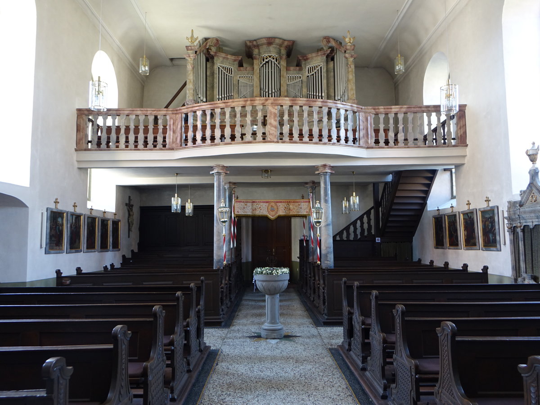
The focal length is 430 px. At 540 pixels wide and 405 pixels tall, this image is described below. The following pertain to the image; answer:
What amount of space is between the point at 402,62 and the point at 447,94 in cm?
443

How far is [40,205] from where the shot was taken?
898 centimetres

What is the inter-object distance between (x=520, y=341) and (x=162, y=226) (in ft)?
47.7

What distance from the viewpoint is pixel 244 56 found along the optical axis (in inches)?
628

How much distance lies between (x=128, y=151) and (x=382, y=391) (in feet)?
27.9

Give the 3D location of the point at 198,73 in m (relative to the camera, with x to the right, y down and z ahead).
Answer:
(-2.38, -4.32, 14.27)

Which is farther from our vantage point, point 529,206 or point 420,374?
point 529,206

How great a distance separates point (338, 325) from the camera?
888 cm

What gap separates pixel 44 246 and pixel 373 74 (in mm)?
13177

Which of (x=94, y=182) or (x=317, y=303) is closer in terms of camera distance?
(x=317, y=303)

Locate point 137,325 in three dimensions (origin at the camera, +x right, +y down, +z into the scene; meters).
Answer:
(-1.34, 1.24, 4.31)

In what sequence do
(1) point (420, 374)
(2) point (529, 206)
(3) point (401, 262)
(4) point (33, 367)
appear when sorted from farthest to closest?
(3) point (401, 262), (2) point (529, 206), (1) point (420, 374), (4) point (33, 367)

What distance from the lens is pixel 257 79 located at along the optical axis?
1454 cm

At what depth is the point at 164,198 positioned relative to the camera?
16594mm

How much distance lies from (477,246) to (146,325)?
26.9ft

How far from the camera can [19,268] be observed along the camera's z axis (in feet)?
27.6

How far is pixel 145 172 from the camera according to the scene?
12383 mm

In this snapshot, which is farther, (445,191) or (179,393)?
(445,191)

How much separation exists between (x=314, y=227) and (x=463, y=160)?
15.2ft

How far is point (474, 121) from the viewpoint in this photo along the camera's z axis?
33.0 feet

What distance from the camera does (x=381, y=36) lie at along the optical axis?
14375 millimetres

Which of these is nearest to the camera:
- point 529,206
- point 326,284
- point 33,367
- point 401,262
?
point 33,367

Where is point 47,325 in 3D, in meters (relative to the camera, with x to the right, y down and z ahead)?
(-2.02, 1.12, 3.89)
